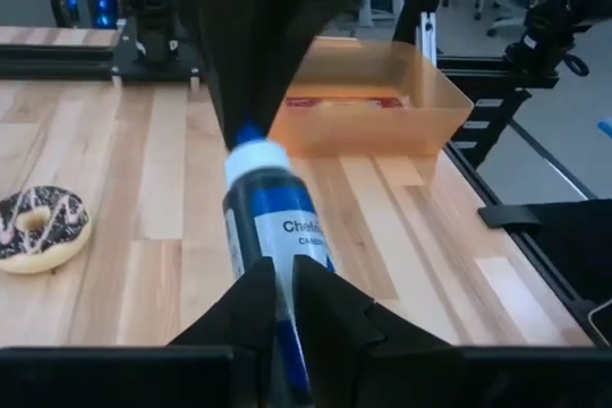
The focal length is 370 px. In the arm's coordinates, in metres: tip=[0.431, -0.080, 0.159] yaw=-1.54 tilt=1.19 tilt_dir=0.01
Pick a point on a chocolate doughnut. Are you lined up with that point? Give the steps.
Chocolate doughnut: pixel (33, 228)
Going straight down, the gripper lands: below the image
Offset right in the image ~ -0.181 m
Offset up in the image ~ 0.140 m
Image right, in the arm's axes = (cos(yaw), sin(yaw)) = (cos(-1.54), sin(-1.54)) = (0.031, -1.000)
Image up, in the arm's axes = (-sin(yaw), cos(yaw)) = (1.000, 0.031)
Move = offset right * image right + offset up * image up = -0.181 * (0.031, -1.000) + 0.140 * (1.000, 0.031) = (0.134, 0.185) m
Target = tip + move = (0.431, -0.080) + (0.134, 0.185) = (0.565, 0.105) m
Length of the move = sqrt(0.134**2 + 0.185**2) = 0.228 m
Lined up (within 0.02 m)? 0.228 >= 0.02, so no
